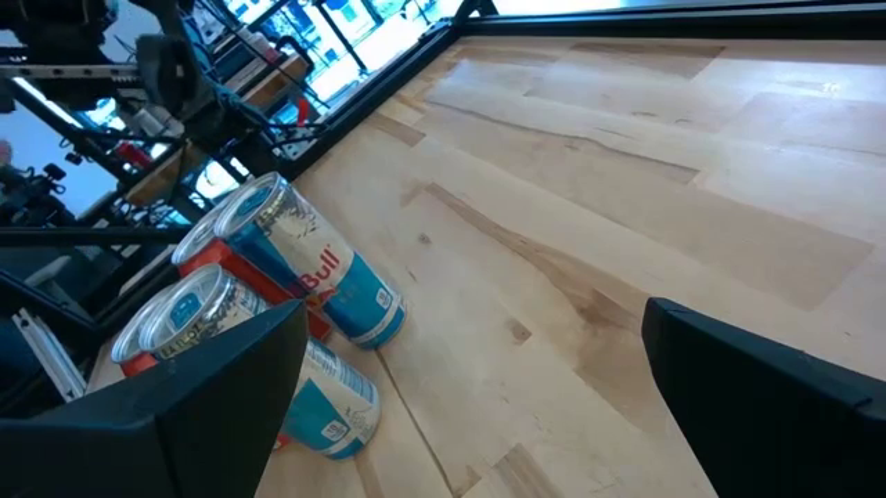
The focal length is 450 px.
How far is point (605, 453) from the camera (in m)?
0.203
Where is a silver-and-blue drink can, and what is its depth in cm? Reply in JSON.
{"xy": [272, 226], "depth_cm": 25.6}
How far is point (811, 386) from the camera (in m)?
0.064
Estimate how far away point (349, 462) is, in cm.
27.8
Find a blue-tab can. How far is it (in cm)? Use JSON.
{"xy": [334, 414], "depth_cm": 25.8}
